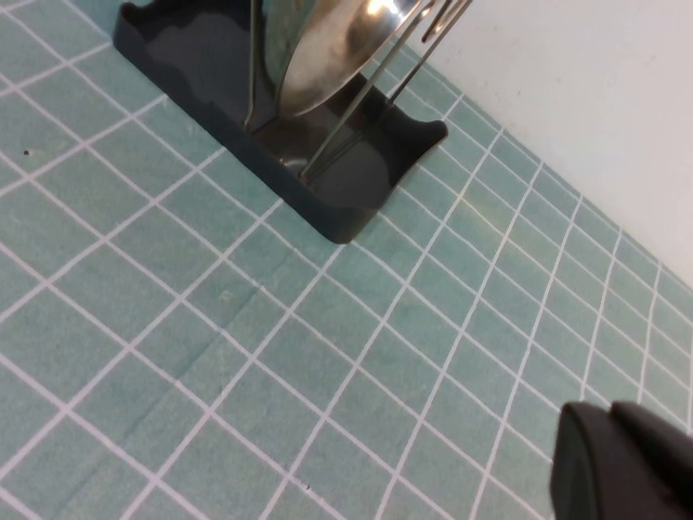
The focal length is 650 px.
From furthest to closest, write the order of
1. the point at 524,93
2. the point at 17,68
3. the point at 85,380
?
the point at 524,93 → the point at 17,68 → the point at 85,380

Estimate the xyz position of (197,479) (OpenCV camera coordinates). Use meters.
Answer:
(-0.064, 0.089, 0.288)

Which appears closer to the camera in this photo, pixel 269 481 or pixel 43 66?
pixel 269 481

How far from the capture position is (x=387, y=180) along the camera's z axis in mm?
469

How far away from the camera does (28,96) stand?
352 millimetres

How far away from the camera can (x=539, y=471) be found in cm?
39.1

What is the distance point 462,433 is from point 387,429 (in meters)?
0.052

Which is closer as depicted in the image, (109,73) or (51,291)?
(51,291)

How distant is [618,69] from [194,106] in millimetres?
349

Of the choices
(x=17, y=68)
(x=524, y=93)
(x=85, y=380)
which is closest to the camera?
(x=85, y=380)

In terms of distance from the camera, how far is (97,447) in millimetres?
274

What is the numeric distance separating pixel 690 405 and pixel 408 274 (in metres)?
0.256

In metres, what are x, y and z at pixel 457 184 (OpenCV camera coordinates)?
(0.088, -0.069, 0.510)

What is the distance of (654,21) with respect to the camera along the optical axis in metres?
0.510

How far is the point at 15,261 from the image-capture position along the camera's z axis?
300 millimetres

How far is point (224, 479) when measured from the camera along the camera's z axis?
294 mm

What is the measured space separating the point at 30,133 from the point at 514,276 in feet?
1.077

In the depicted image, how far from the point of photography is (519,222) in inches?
20.66

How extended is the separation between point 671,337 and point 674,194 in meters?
0.125

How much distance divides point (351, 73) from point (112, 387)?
26.0 centimetres

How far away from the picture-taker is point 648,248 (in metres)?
0.609

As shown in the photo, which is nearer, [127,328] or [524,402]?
[127,328]

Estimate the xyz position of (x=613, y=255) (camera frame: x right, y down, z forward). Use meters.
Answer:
(0.232, -0.016, 0.570)
